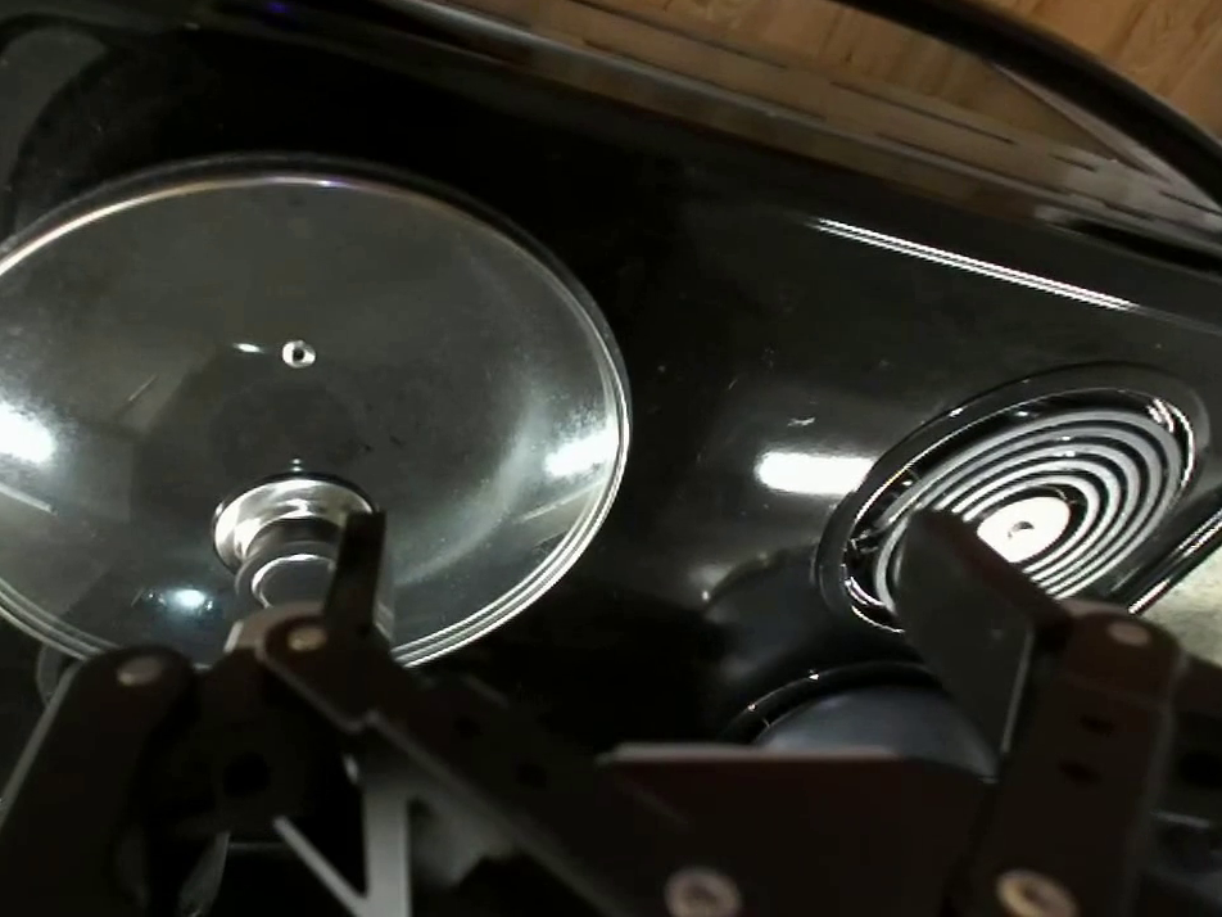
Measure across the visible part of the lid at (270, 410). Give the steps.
True size: about 15.0 cm
Endpoints: (269, 157), (271, 602)
Size in the image = sqrt((271 - 269)^2 + (602 - 157)^2) = 445 px
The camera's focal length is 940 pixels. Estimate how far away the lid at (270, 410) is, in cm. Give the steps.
Distance = focal length * true size / size in the image = 940 * 15.0 / 445 = 31.7 cm
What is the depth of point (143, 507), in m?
0.364
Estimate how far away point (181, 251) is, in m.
0.288
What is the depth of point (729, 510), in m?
0.544
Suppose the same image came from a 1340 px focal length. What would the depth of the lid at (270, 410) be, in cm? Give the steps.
Distance = focal length * true size / size in the image = 1340 * 15.0 / 445 = 45.2 cm
